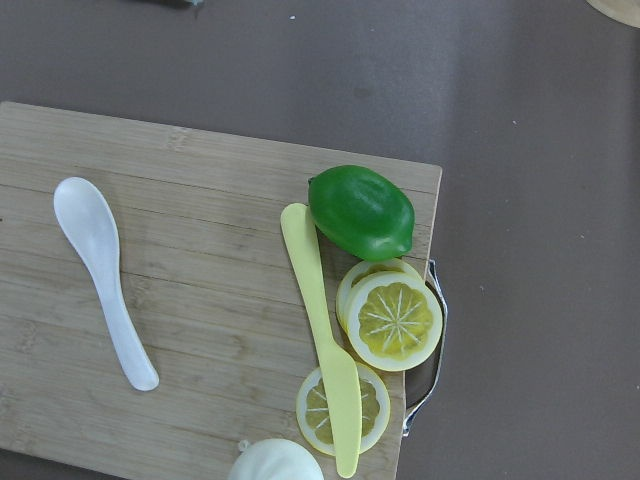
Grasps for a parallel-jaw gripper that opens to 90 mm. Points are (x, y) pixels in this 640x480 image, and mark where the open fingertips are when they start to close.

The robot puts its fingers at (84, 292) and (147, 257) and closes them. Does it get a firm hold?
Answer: Yes

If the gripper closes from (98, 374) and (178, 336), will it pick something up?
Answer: No

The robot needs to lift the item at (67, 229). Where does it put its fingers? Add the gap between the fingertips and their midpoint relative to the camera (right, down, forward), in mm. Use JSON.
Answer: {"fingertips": [[90, 296], [143, 270]], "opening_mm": 41, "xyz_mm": [-139, 30, 314]}

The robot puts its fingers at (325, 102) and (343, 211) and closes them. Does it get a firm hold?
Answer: No

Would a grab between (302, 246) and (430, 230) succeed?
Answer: Yes

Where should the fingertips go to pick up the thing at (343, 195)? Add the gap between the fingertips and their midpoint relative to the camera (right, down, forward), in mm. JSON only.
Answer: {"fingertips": [[293, 219], [427, 217]], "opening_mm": 86, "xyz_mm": [24, -13, 296]}

